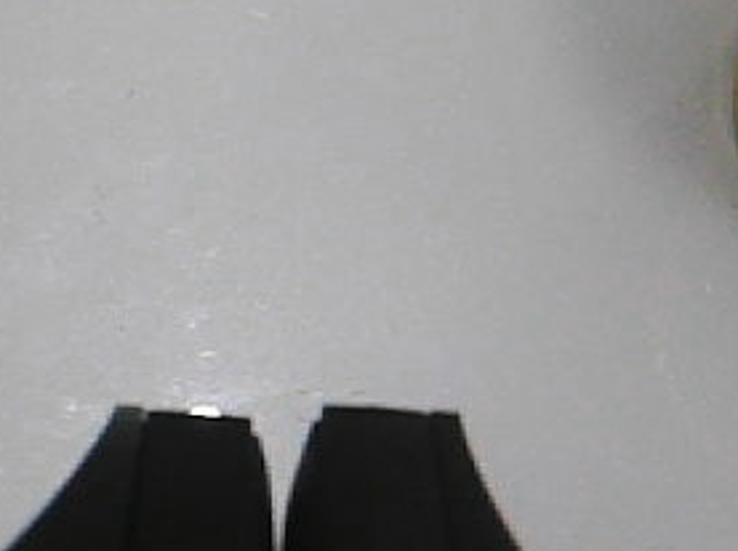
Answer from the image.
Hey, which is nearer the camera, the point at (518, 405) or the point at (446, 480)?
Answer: point at (446, 480)
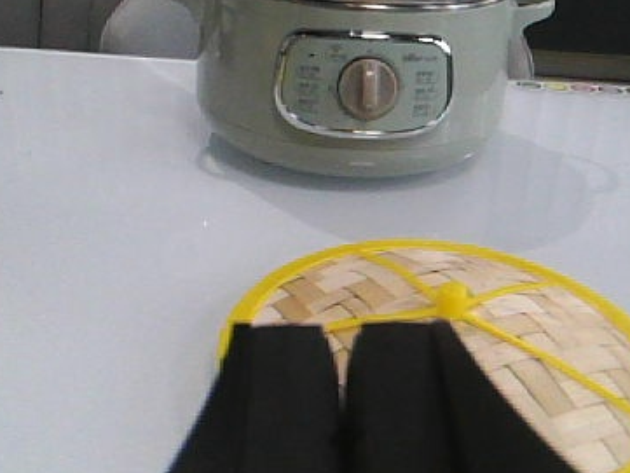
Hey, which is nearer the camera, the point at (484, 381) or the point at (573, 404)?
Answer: point at (484, 381)
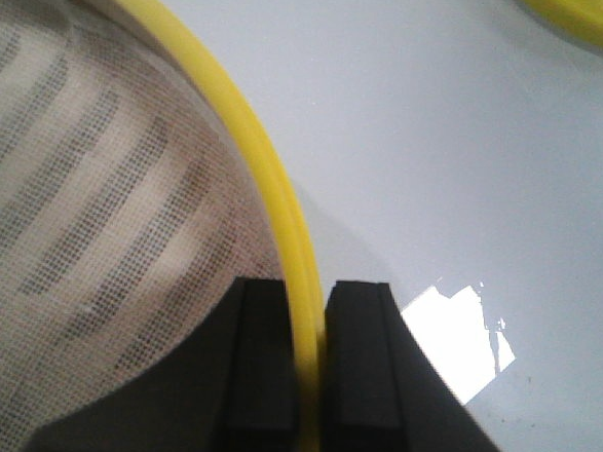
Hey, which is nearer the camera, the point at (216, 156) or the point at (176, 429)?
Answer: point at (176, 429)
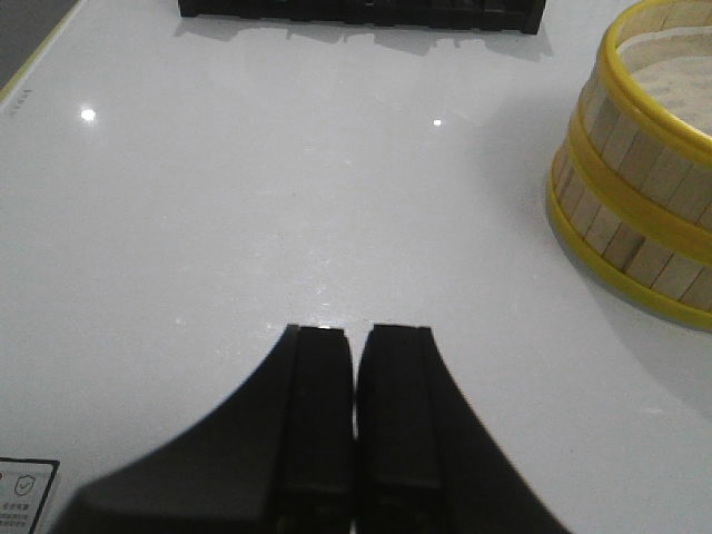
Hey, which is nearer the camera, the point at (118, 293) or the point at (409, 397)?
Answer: point at (409, 397)
